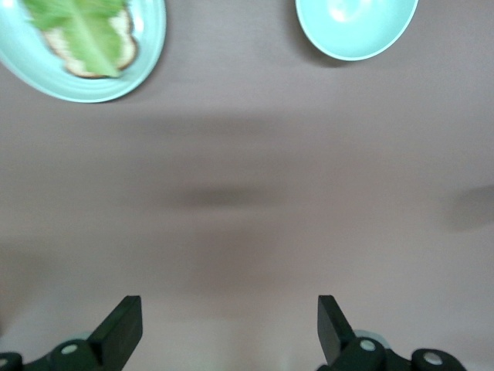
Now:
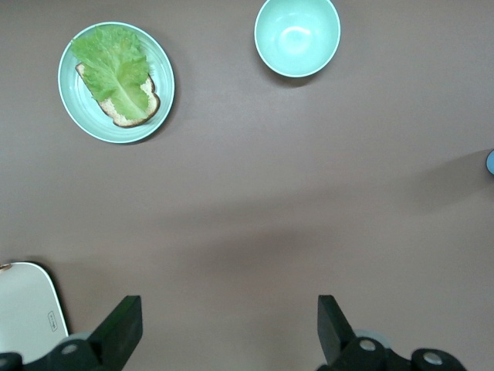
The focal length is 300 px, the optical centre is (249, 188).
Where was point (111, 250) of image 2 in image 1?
[53, 235]
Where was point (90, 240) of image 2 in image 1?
[24, 219]
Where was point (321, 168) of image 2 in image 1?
[334, 175]
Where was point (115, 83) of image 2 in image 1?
[70, 8]
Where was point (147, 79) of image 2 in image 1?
[122, 11]
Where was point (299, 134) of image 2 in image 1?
[318, 128]
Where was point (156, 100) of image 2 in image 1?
[133, 46]
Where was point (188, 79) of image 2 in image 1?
[184, 23]
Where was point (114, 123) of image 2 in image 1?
[65, 68]
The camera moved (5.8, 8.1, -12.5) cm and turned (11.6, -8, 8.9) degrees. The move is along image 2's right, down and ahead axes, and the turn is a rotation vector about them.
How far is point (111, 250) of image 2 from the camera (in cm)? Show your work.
Same point in image 1: (53, 235)
Lens distortion: small
With the camera's turn undone = (53, 235) rotated by (-11.6, 8, -8.9) degrees = (112, 321)
Parallax in y = 321 - 250 = 71 px
Pixels from centre = 321 - 188 = 133 px
Depth = (focal length * move down - pixels from centre * move ahead) / parallax = (300 * 8.1 - 133 * (-12.5)) / 71 = (2430 - (-1662.5)) / 71 = 4092.5 / 71 = 57.6 cm
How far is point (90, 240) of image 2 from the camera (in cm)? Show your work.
Same point in image 1: (24, 219)
Lens distortion: small
With the camera's turn undone = (24, 219) rotated by (-11.6, 8, -8.9) degrees = (86, 308)
Parallax in y = 308 - 240 = 68 px
Pixels from centre = 308 - 188 = 120 px
Depth = (focal length * move down - pixels from centre * move ahead) / parallax = (300 * 8.1 - 120 * (-12.5)) / 68 = (2430 - (-1500)) / 68 = 3930 / 68 = 57.8 cm
